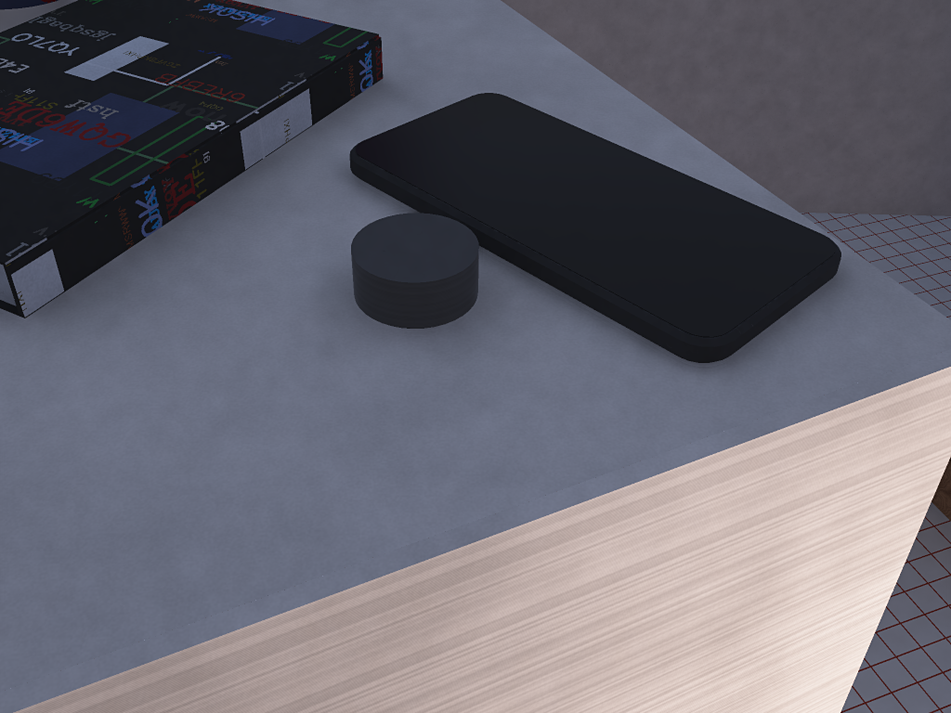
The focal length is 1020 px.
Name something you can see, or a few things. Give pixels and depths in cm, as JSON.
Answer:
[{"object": "phone", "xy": [603, 223], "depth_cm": 30.3}]

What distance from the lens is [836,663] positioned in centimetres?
34.9

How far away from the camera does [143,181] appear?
0.300 meters

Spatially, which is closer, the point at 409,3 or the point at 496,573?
the point at 496,573

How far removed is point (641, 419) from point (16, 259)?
6.54 inches

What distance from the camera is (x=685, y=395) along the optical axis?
255mm

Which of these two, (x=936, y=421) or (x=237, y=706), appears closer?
(x=237, y=706)

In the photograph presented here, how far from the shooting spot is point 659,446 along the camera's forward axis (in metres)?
0.241

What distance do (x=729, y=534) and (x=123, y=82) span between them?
0.249 meters

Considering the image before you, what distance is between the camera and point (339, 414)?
248 mm

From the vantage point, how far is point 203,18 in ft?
1.306

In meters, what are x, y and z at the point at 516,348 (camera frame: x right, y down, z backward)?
(0.011, -0.002, -0.269)

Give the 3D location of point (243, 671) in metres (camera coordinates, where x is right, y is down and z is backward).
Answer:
(-0.047, 0.064, -0.207)

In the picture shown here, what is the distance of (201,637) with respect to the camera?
0.646 ft

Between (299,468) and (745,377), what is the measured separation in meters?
0.114

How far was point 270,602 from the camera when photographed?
20.4 cm

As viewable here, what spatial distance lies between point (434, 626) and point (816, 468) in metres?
0.109
